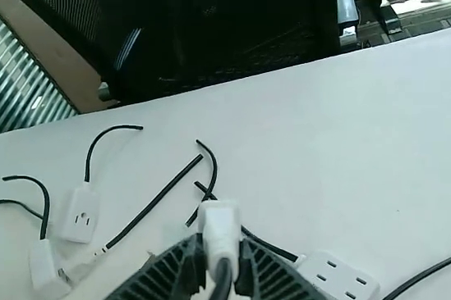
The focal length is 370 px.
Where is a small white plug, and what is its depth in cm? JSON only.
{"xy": [78, 219], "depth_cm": 33.2}
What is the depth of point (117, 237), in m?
0.329
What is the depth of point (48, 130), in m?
0.486
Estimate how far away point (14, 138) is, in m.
0.498
